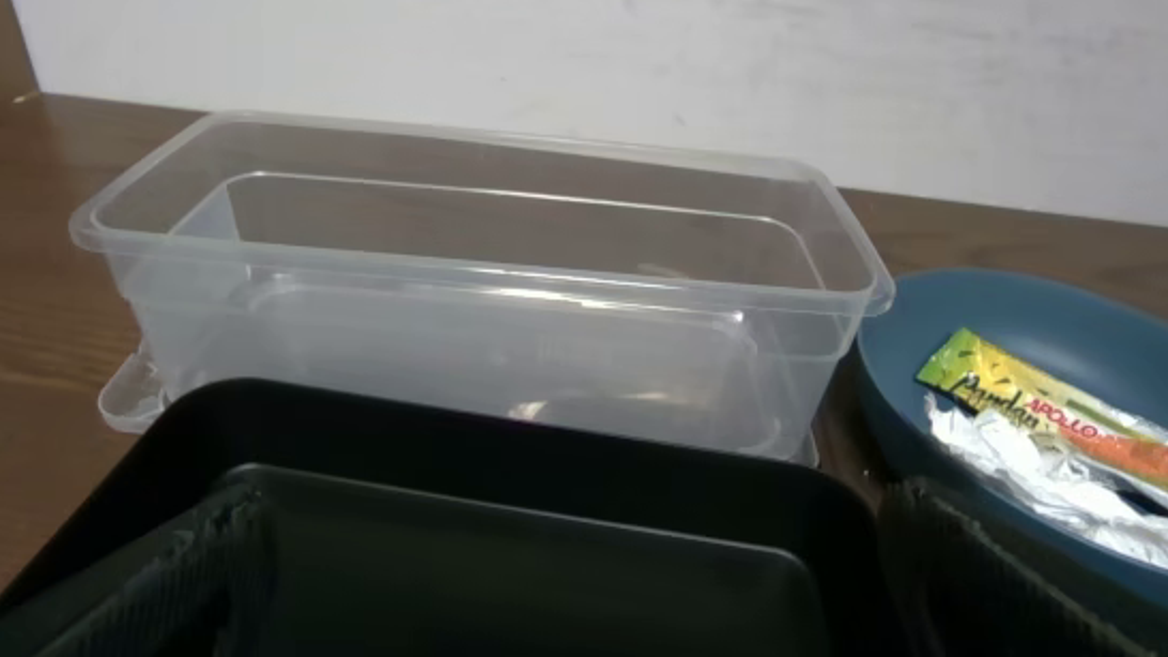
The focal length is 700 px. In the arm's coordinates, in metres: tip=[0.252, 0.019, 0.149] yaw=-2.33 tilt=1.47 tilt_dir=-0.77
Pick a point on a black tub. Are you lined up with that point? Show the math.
Black tub: pixel (525, 508)
Spot straight below the gripper: below the image
Gap right in the image ≈ -0.002 m
Gap up in the image ≈ 0.132 m
Image right, in the arm's axes = (cos(yaw), sin(yaw)) = (cos(-2.33), sin(-2.33)) = (-0.688, -0.725)
Image up, in the arm's axes = (-sin(yaw), cos(yaw)) = (0.725, -0.688)
Move = gap right · image right + gap up · image up = -0.002 · (-0.688, -0.725) + 0.132 · (0.725, -0.688) = (0.097, -0.089) m
New position = tip + move = (0.252, 0.019) + (0.097, -0.089) = (0.349, -0.070) m
Distance to move = √(0.097² + (-0.089)²) = 0.132 m
Lined up (within 0.02 m)? 0.132 ≥ 0.02, so no
